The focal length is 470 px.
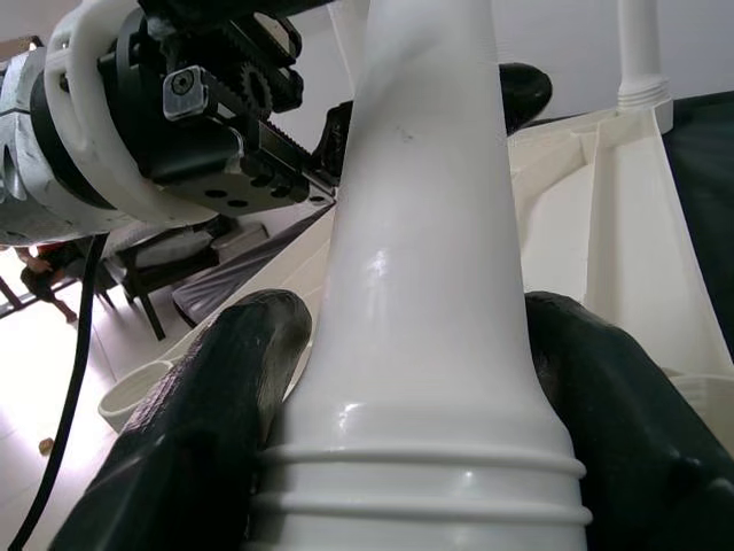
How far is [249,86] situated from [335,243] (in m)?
0.063

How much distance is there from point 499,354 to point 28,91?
142 millimetres

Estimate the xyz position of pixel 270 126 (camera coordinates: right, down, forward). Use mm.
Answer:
(-27, -39, 127)

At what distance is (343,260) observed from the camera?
8.3 cm

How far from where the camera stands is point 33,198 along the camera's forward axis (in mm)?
139

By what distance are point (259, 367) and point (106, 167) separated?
0.084 meters

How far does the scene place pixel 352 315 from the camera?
0.238 feet

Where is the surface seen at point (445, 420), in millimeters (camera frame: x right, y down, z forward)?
(10, 19, 58)

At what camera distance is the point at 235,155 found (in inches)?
4.38

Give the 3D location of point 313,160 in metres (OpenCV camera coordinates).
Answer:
(-0.017, -0.034, 0.144)

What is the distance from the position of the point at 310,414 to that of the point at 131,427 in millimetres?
24

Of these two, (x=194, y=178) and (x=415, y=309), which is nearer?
(x=415, y=309)

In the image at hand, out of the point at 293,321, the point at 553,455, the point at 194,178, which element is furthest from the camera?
the point at 194,178

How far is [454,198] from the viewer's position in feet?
0.267

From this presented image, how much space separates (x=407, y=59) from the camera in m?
0.104

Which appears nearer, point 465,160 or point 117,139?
point 465,160

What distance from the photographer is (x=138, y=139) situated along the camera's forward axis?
0.399 feet

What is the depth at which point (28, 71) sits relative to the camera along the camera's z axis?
12.9 centimetres

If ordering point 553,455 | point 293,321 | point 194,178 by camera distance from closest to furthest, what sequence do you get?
point 553,455, point 293,321, point 194,178

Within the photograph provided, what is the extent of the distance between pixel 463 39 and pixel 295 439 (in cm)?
9.3

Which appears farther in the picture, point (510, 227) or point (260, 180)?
point (260, 180)

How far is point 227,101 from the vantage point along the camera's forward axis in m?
0.111
